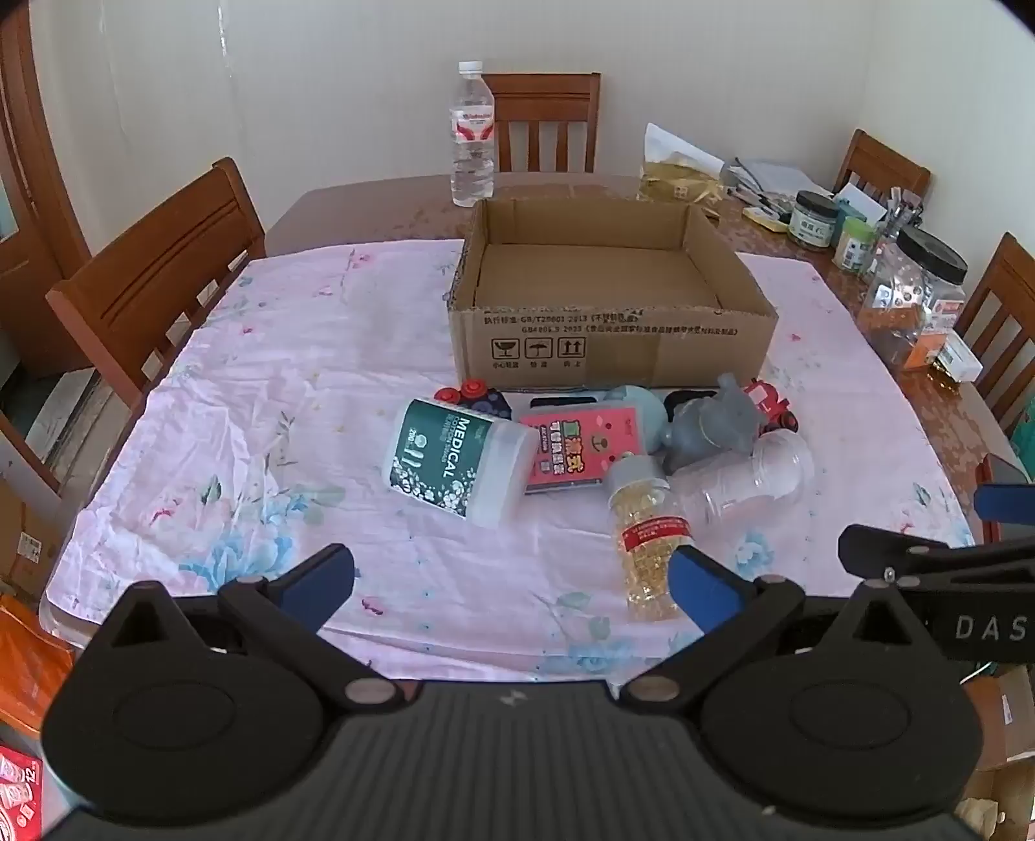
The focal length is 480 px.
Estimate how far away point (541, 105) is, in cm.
112.4
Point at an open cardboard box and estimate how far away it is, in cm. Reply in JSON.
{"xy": [609, 337], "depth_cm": 33.7}
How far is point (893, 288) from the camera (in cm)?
39.9
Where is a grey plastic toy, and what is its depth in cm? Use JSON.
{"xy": [712, 424], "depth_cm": 27.6}
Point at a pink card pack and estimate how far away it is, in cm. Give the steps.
Position in the image: (573, 447)
Edge pixels: (577, 406), (585, 485)
Span in pixels = √((585 - 577)² + (485 - 406)²) = 79 px
Real span ≈ 5.2 cm
Depth = focal length × real span / span in pixels = 480 × 5.2 / 79 = 31.6 cm
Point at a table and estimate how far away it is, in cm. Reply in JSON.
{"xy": [363, 214], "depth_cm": 64.6}
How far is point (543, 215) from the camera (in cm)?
50.3
